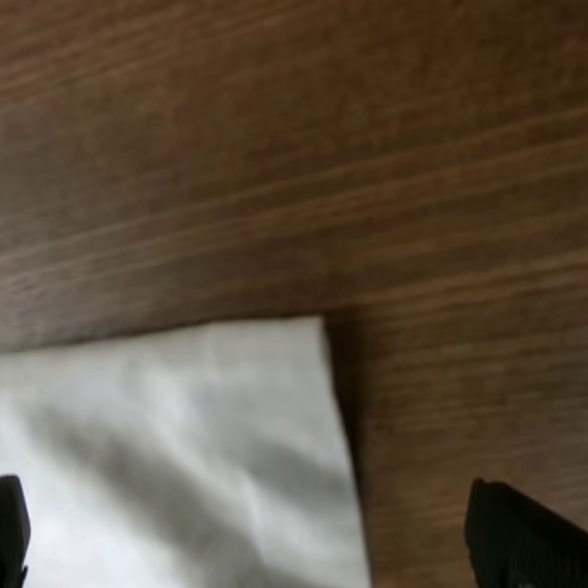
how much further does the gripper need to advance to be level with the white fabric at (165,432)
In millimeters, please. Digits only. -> 35
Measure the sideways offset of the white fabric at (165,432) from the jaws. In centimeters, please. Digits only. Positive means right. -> -2.3
